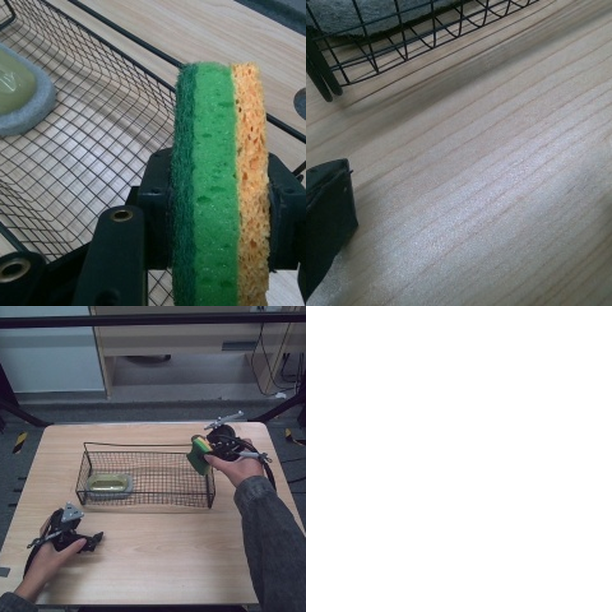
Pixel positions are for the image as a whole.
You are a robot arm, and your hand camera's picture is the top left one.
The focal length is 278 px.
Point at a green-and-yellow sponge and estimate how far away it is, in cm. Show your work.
Location: (220, 185)
Edges: (172, 183), (268, 183)
Span in the image = 268 - 172 = 96 px
Actual span ≈ 2.7 cm
Distance from the camera = focal length * actual span / span in the image = 278 * 2.7 / 96 = 7.8 cm
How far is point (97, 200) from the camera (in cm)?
24.6
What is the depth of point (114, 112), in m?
0.284
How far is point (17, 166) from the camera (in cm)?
25.7
